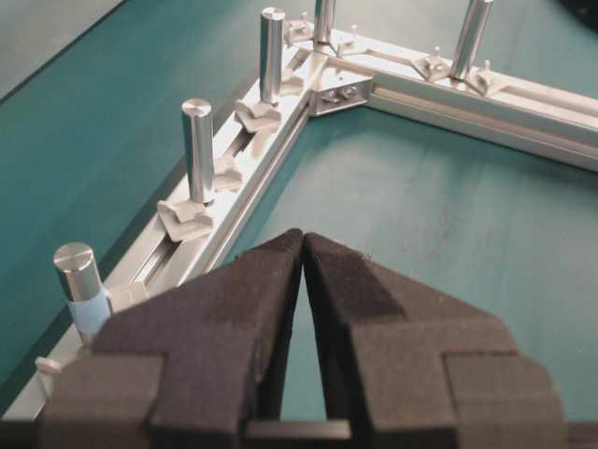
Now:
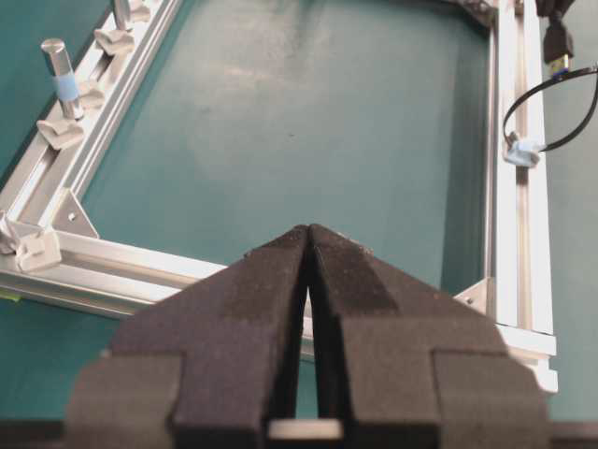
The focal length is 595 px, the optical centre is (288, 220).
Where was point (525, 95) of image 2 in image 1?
out of view
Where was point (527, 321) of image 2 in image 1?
out of view
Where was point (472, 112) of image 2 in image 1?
out of view
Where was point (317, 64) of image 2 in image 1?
[475, 272]
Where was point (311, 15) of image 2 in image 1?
[464, 192]
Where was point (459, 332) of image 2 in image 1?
on the gripper
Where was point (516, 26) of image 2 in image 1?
out of view
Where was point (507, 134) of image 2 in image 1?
out of view
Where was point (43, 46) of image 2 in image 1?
[55, 257]
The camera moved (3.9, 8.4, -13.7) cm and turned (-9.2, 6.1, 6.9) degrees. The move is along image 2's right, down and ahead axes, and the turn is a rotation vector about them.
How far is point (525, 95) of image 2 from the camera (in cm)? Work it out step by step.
Same point in image 1: out of view, so can't triangulate
Depth by eye ≈ 31.9 cm
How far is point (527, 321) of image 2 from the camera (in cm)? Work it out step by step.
Same point in image 1: out of view, so can't triangulate
Depth by eye ≈ 30.2 cm
